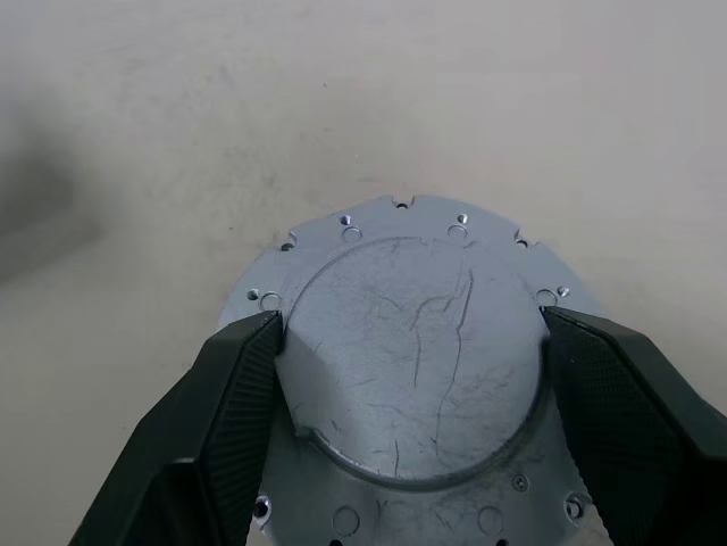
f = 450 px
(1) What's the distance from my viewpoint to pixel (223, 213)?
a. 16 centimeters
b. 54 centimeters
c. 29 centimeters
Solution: a
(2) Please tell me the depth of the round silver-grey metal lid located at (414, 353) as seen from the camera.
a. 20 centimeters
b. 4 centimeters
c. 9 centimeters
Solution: c
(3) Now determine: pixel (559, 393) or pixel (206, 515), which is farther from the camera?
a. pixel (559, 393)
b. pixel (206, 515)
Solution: a
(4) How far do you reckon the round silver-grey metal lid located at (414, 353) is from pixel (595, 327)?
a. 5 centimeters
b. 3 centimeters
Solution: b
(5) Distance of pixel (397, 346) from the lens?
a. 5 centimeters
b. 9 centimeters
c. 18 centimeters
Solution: b
